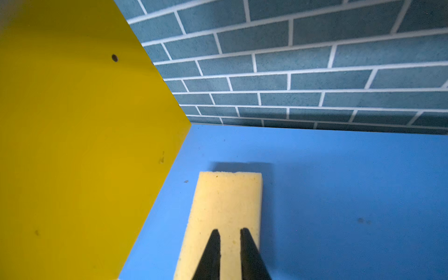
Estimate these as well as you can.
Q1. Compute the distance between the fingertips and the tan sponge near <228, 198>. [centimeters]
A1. 6.2

